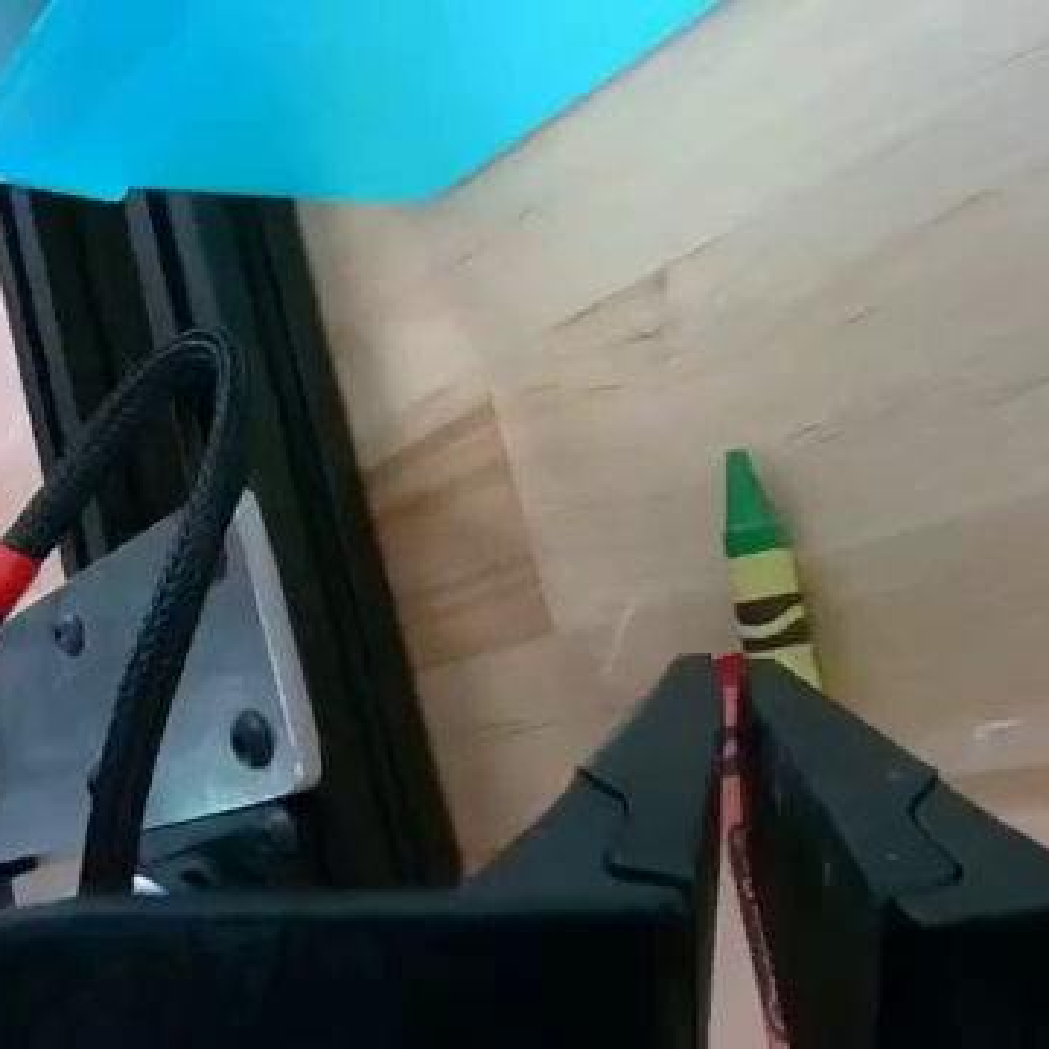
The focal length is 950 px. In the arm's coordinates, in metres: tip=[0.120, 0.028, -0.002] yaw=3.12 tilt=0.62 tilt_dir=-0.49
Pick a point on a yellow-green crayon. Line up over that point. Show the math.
Yellow-green crayon: at (767, 592)
Going straight down, the gripper lands at: (791, 669)
Offset right in the picture ≈ 0.000 m
Offset up in the picture ≈ 0.011 m
Picture right, in the arm's axes = (cos(yaw), sin(yaw)) = (cos(3.12), sin(3.12)) = (-1.000, 0.022)
Picture up, in the arm's axes = (-sin(yaw), cos(yaw)) = (-0.022, -1.000)
Move = offset right × picture right + offset up × picture up = 0.000 × (-1.000, 0.022) + 0.011 × (-0.022, -1.000) = (0.000, -0.011) m
Target = tip + move = (0.120, 0.028) + (0.000, -0.011) = (0.120, 0.017) m
Length of the move = √(0.000² + (-0.011)²) = 0.011 m
Lined up before the move (within 0.02 m)? 0.011 < 0.02, so yes
